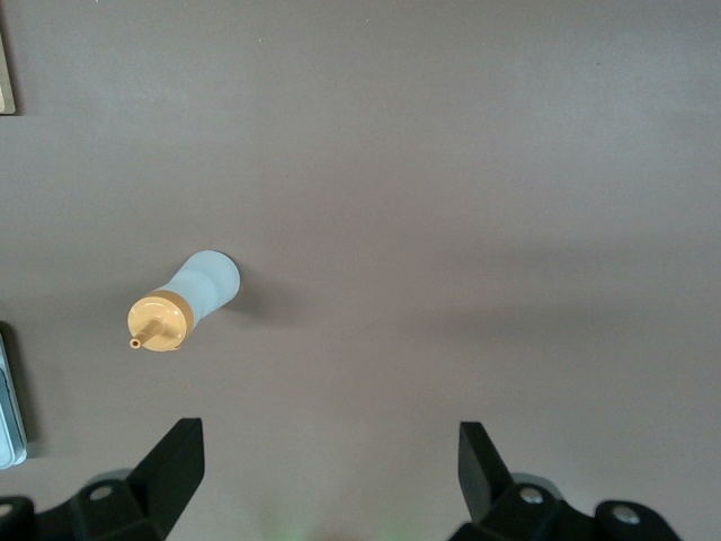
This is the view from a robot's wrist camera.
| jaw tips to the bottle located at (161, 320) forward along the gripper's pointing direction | 8.7 in |
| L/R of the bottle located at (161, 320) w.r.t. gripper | Left |
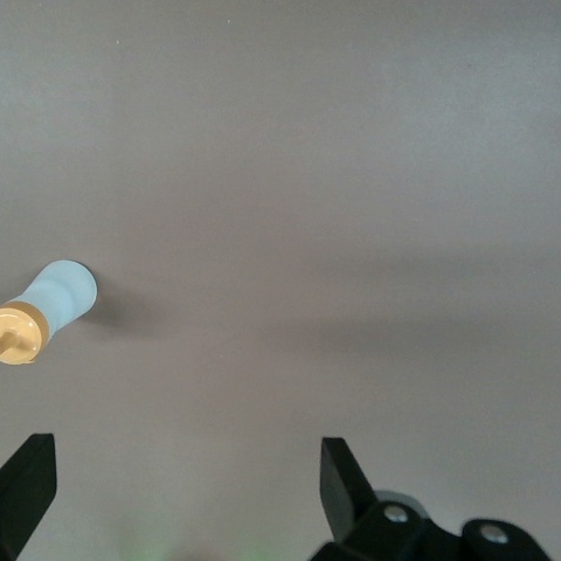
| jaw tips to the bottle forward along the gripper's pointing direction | 8.7 in |
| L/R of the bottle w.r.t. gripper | Left |
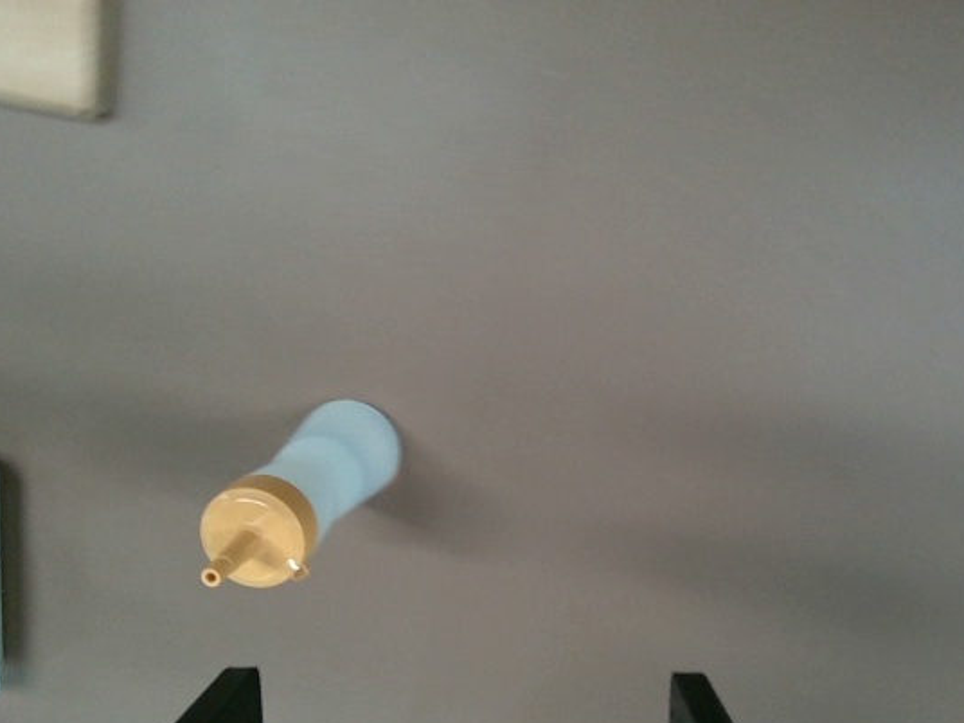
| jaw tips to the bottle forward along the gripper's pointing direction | 6.8 in |
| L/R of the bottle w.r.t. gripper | Left |
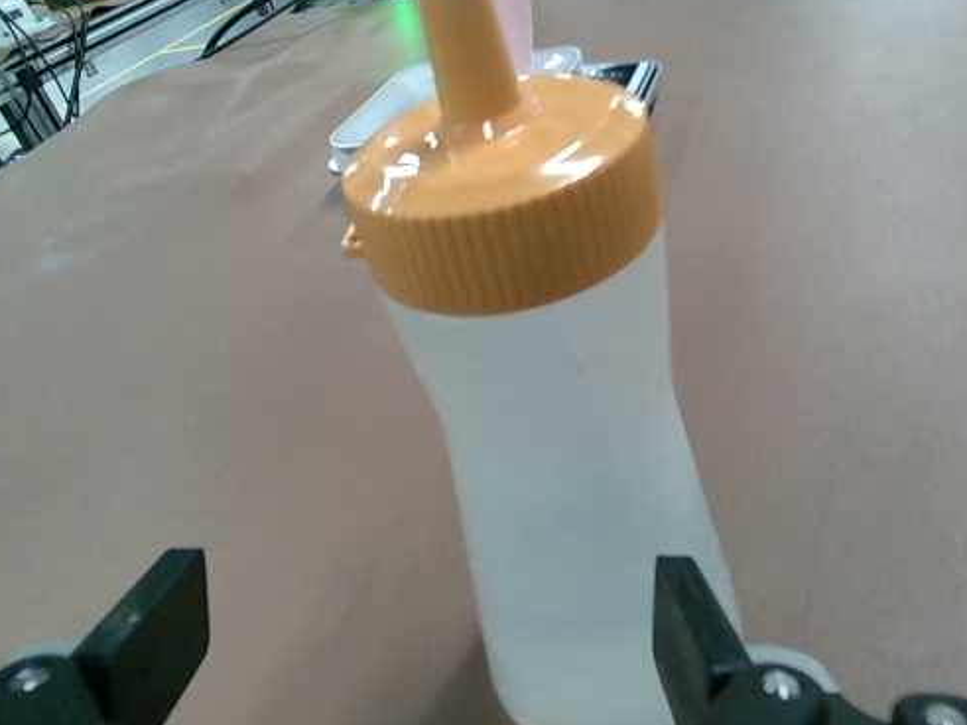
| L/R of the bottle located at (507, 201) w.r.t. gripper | Right |
